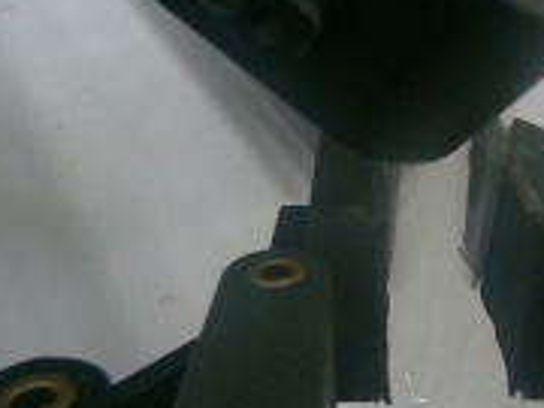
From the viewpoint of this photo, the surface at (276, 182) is 22 cm away.
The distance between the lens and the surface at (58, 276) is 20 cm.
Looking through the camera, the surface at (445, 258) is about 9 cm away.
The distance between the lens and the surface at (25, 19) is 27 cm.
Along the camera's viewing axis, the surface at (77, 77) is 25 cm out.
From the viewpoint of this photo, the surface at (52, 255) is 21 cm away.
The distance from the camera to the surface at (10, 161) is 23 cm.
